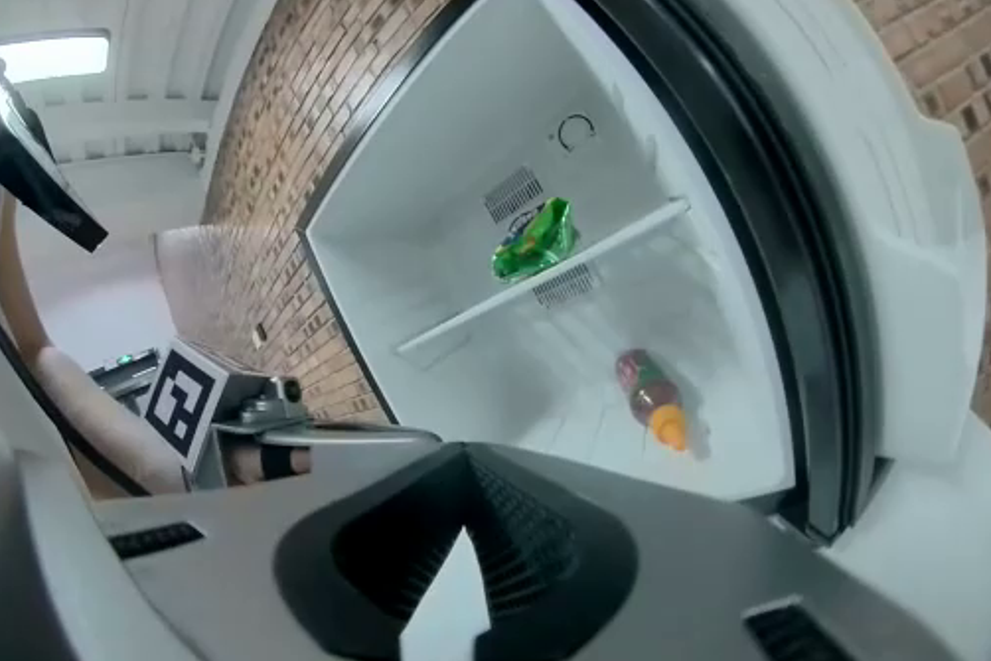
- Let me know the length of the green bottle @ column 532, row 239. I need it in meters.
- 0.087 m
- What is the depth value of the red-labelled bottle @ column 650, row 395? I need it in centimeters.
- 26.0 cm
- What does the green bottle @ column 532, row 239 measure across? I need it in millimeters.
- 44 mm
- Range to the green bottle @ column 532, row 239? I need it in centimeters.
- 26.1 cm
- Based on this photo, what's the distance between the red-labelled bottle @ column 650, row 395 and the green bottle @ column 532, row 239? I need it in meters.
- 0.196 m
